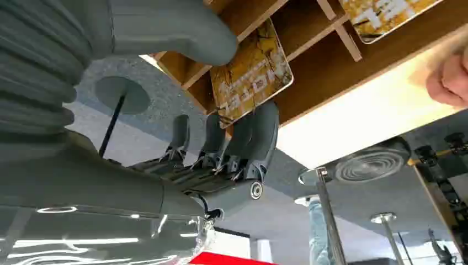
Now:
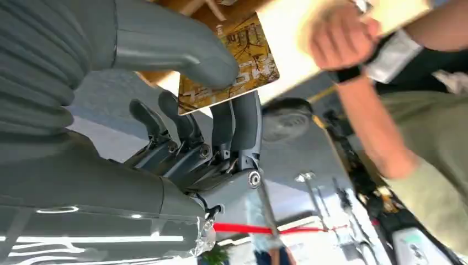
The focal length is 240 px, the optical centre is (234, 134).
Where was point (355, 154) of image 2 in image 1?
[463, 204]
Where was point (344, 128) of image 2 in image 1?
[446, 169]
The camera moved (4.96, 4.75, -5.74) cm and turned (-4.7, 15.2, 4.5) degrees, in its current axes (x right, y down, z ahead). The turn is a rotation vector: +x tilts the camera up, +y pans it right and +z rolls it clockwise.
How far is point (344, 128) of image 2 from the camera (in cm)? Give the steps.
Match in image 1: (446, 169)
Lens distortion: small
Corrected for the turn = (446, 169) rotated by (4.7, -15.2, -4.5) degrees = (353, 133)
Shift in x = 353 - 344 = 9 px, too small to triangulate
Estimated depth ~ 207.3 cm
